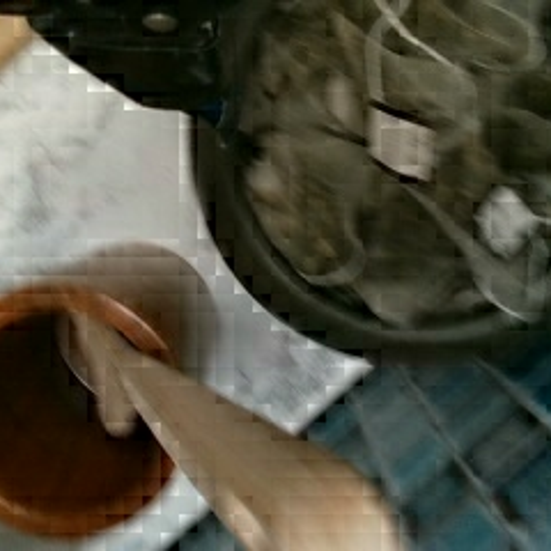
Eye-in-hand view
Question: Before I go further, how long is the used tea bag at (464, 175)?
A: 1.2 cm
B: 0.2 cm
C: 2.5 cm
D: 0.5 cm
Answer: C

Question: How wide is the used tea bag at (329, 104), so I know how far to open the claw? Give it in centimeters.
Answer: 2.0 cm.

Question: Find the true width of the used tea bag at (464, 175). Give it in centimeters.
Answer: 1.8 cm.

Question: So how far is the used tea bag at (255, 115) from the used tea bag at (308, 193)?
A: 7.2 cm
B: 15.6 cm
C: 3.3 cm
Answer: C

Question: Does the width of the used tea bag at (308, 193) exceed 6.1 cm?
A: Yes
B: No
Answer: B

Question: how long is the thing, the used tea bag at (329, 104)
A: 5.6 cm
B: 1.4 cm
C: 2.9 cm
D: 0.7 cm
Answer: C

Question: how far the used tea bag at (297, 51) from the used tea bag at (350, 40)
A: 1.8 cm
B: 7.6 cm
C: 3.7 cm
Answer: A

